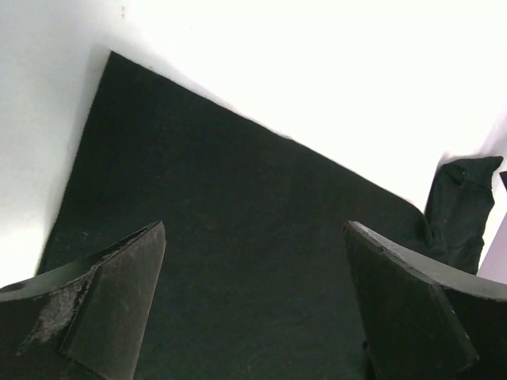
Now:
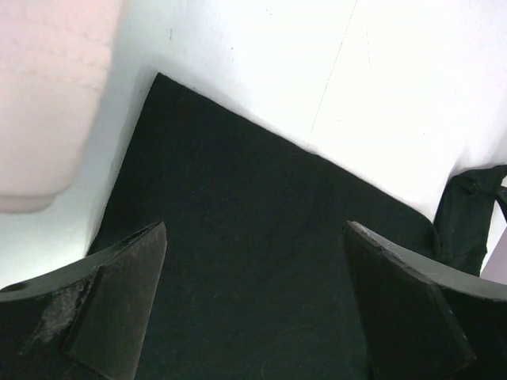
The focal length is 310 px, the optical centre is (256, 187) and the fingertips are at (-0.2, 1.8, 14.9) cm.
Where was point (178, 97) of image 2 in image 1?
[134, 76]
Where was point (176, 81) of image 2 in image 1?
[131, 60]
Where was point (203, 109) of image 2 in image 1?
[163, 89]
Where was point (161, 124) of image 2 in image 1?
[118, 105]
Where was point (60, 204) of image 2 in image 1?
[14, 188]
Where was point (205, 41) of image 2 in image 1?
[161, 19]
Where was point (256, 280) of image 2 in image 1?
[235, 270]
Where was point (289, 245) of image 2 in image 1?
[268, 234]
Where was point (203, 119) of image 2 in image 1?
[163, 100]
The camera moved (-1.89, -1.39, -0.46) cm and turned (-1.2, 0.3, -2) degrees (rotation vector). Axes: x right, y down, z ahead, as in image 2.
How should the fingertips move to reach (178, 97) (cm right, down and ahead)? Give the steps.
Match in image 1: (134, 76)
Lens distortion: small
Without the rotation = (134, 76) rotated by (1.2, -0.3, 2) degrees = (135, 64)
Parallax in x = 135 − 178 = -43 px
Pixels from centre = 135 − 256 = -121 px
Depth = (focal length × move right − pixels from centre × move ahead) ÷ parallax = (310 × (-1.89) − (-121) × (-0.46)) ÷ (-43) = (-585.9 − 55.66) ÷ (-43) = -641.56 ÷ (-43) = 14.9 cm
Right of the camera = (x − centre x) × depth ÷ focal length = (178 − 256) × 14.9 ÷ 310 = -3.7 cm
Down from the camera = (y − centre y) × depth ÷ focal length = (97 − 187) × 14.9 ÷ 310 = -4.3 cm
From the fingertips = (right, down, depth) − fingertips = (-3.7, -4.3, 14.9) − (-0.2, 1.8, 14.9) = (-3.5, -6.1, 0.0) cm
Between the fingers? no
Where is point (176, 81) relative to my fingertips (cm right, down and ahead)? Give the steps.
Match in image 1: (131, 60)
Lens distortion: small
Without the rotation = (131, 60) rotated by (1.2, -0.3, 2) degrees = (133, 48)
Parallax in x = 133 − 176 = -43 px
Pixels from centre = 133 − 256 = -123 px
Depth = (focal length × move right − pixels from centre × move ahead) ÷ parallax = (310 × (-1.89) − (-123) × (-0.46)) ÷ (-43) = (-585.9 − 56.58) ÷ (-43) = -642.48 ÷ (-43) = 14.9 cm
Right of the camera = (x − centre x) × depth ÷ focal length = (176 − 256) × 14.9 ÷ 310 = -3.8 cm
Down from the camera = (y − centre y) × depth ÷ focal length = (81 − 187) × 14.9 ÷ 310 = -5.1 cm
From the fingertips = (right, down, depth) − fingertips = (-3.8, -5.1, 14.9) − (-0.2, 1.8, 14.9) = (-3.6, -6.9, 0.0) cm
Between the fingers? no
